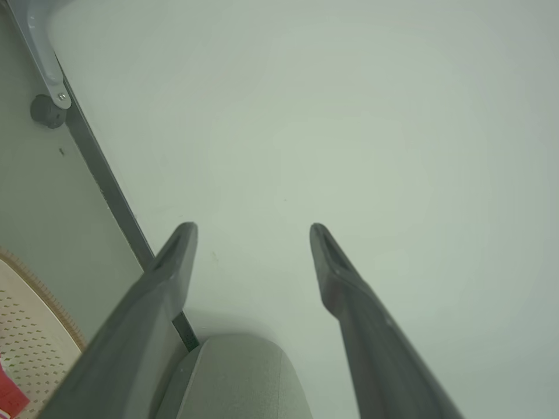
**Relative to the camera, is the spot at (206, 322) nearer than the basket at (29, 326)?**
No.

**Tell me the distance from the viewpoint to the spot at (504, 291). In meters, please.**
0.68 meters.

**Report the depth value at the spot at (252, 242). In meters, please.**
0.67 meters.

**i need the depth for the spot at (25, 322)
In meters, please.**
0.33 meters.

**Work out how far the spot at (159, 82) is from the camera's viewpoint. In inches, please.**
21 inches.

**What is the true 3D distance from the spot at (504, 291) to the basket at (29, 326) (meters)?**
0.93 meters.

